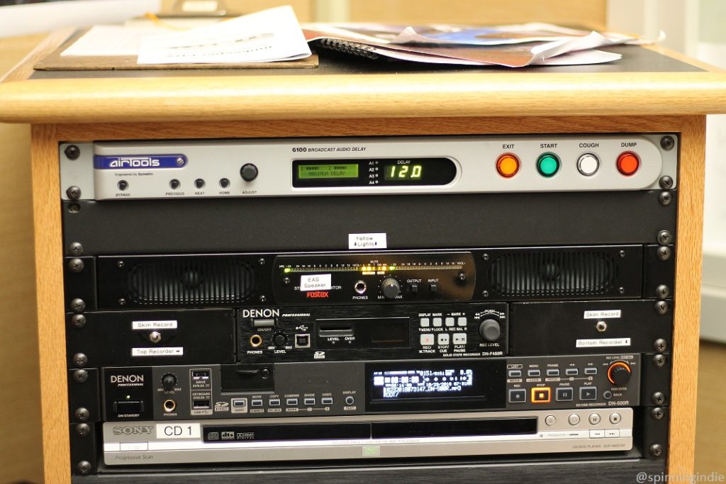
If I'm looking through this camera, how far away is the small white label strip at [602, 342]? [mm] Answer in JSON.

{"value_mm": 1084}

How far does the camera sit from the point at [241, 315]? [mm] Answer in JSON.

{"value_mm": 1068}

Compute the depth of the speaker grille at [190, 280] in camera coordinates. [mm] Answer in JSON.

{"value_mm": 1065}

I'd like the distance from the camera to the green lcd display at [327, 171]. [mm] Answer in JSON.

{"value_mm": 1045}

